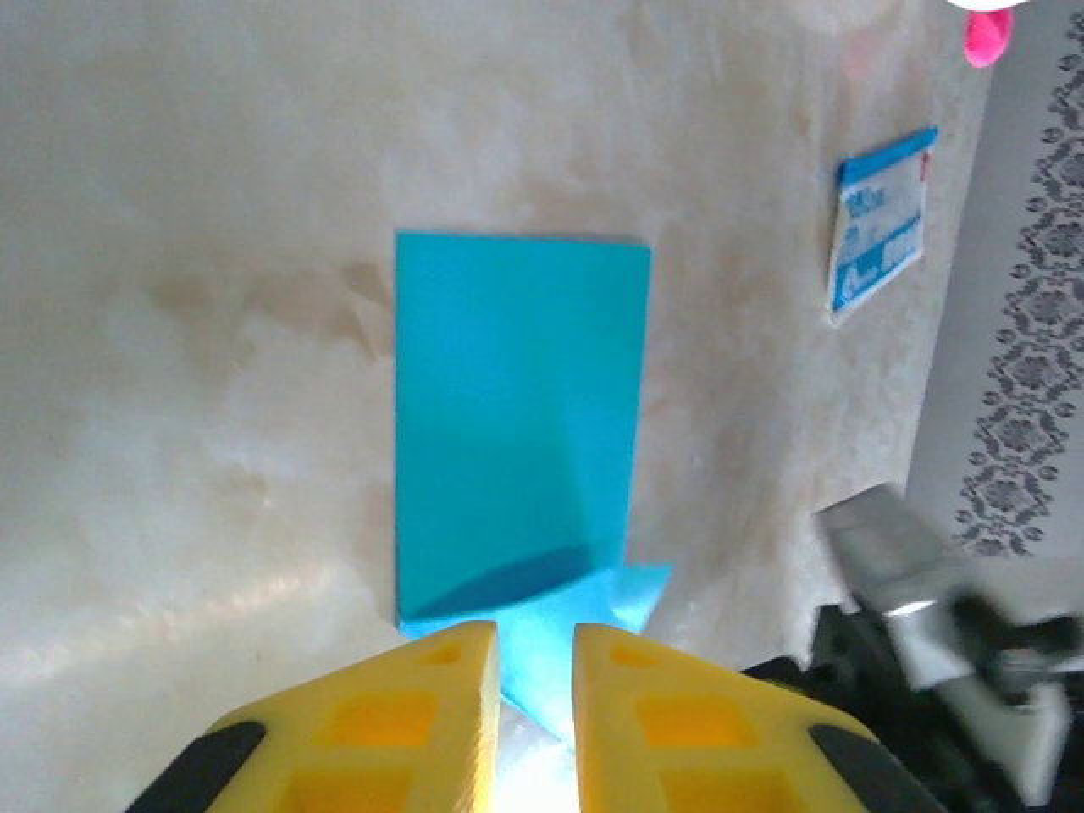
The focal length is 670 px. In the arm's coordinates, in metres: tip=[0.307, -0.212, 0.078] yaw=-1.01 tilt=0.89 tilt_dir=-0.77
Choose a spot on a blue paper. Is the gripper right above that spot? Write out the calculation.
Blue paper: at (517, 331)
Spot straight below the gripper: (284, 523)
Offset right in the image ≈ 0.068 m
Offset up in the image ≈ 0.032 m
Image right, in the arm's axes = (cos(yaw), sin(yaw)) = (cos(-1.01), sin(-1.01)) = (0.532, -0.847)
Image up, in the arm's axes = (-sin(yaw), cos(yaw)) = (0.847, 0.532)
Move = offset right * image right + offset up * image up = 0.068 * (0.532, -0.847) + 0.032 * (0.847, 0.532) = (0.063, -0.041) m
Target = tip + move = (0.307, -0.212) + (0.063, -0.041) = (0.370, -0.253) m
Distance to move = sqrt(0.063^2 + (-0.041)^2) = 0.075 m
Lined up (within 0.02 m)? 0.075 >= 0.02, so no
